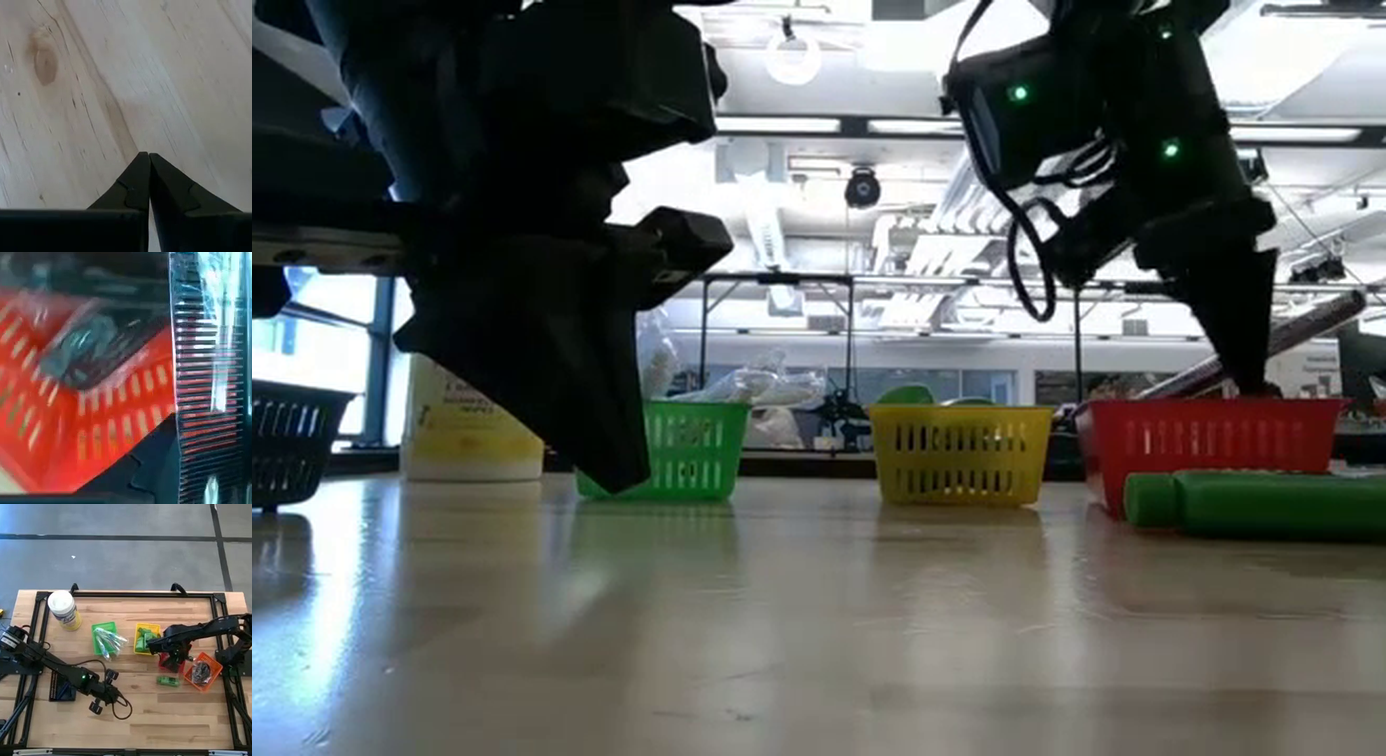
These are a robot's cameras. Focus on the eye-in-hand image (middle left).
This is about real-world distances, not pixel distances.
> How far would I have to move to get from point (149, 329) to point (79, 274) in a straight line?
roughly 3.8 cm
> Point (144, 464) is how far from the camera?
roughly 6.9 cm
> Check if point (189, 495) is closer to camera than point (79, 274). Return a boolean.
true
